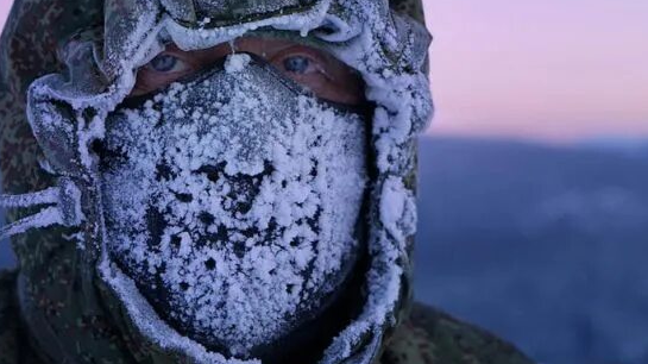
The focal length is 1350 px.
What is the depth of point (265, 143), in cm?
63.2
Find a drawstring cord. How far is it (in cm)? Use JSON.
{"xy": [42, 218], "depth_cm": 64.5}
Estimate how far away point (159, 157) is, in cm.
63.6
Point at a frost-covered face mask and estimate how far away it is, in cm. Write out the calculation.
Position in the image: (234, 204)
Edges: (225, 61), (246, 356)
Span in the image = sqrt((246 - 225)^2 + (356 - 61)^2) = 296 px
Actual span ≈ 13.9 cm
Depth = focal length * actual span / span in the image = 1350 * 13.9 / 296 = 63.4 cm
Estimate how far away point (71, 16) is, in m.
0.665
